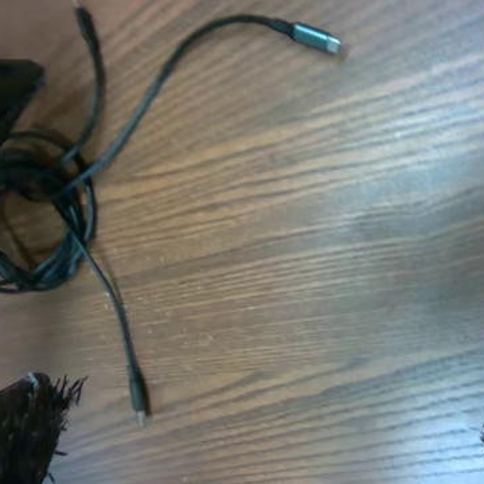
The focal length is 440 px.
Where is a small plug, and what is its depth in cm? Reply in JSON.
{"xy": [136, 395], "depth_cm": 35.5}
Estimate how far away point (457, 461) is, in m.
0.270
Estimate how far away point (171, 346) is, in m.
0.340
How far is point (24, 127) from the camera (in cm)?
36.8
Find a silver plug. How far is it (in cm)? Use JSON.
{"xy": [319, 38], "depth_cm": 26.1}
